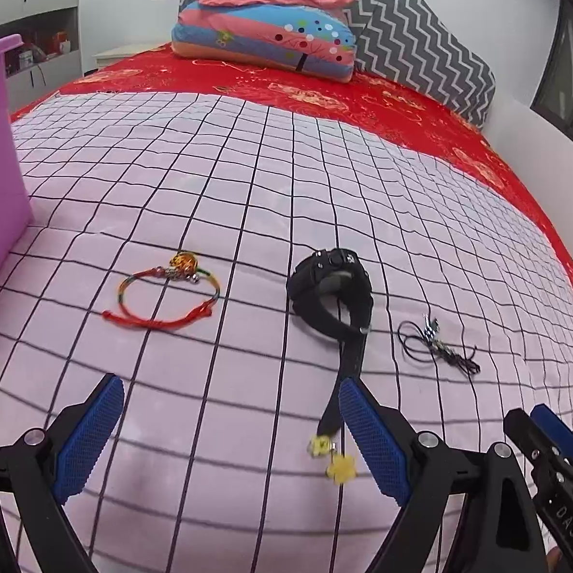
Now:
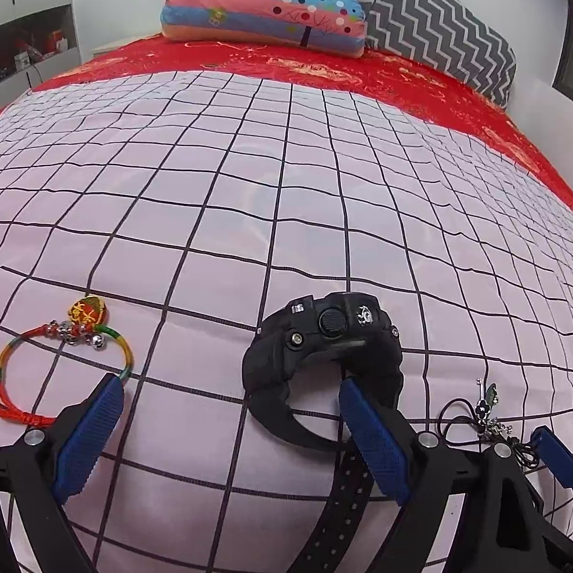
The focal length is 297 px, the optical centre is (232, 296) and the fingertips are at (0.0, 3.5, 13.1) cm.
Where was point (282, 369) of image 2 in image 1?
[314, 279]
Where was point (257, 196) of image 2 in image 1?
[279, 201]
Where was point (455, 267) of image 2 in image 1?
[408, 252]
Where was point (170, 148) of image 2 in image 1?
[214, 162]
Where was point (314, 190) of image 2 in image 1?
[314, 199]
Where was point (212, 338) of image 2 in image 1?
[263, 279]
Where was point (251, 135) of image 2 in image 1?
[268, 157]
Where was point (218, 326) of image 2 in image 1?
[266, 273]
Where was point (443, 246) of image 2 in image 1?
[401, 238]
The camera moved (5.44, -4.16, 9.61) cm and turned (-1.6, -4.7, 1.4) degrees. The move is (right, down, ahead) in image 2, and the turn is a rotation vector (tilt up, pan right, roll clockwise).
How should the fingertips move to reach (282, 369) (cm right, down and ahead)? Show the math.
Match in image 1: (314, 279)
Lens distortion: small
With the camera's turn undone = (314, 279) rotated by (1.6, 4.7, -1.4) degrees = (341, 268)
Parallax in y = 268 - 369 = -101 px
Pixels from centre = 268 - 296 = -28 px
Depth = (focal length * move down - pixels from centre * move ahead) / parallax = (297 * (-4.16) - (-28) * 9.61) / (-101) = (-1235.52 - (-269.08)) / (-101) = -966.44 / (-101) = 9.6 cm
Right of the camera = (x - centre x) * depth / focal length = (282 - 232) * 9.6 / 297 = 1.6 cm
Down from the camera = (y - centre y) * depth / focal length = (369 - 296) * 9.6 / 297 = 2.4 cm
From the fingertips = (right, down, depth) - fingertips = (1.6, 2.4, 9.6) - (0.0, 3.5, 13.1) = (1.6, -1.1, -3.5) cm
Between the fingers? no
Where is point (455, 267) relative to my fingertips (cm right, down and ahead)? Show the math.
Match in image 1: (408, 252)
Lens distortion: too large to triangulate
Estimated depth: about 17.2 cm
Right of the camera: about 16.4 cm
Down from the camera: about -2.2 cm
From the fingertips = (right, down, depth) - fingertips = (16.4, -2.2, 17.2) - (0.0, 3.5, 13.1) = (16.4, -5.7, 4.1) cm
Between the fingers? no
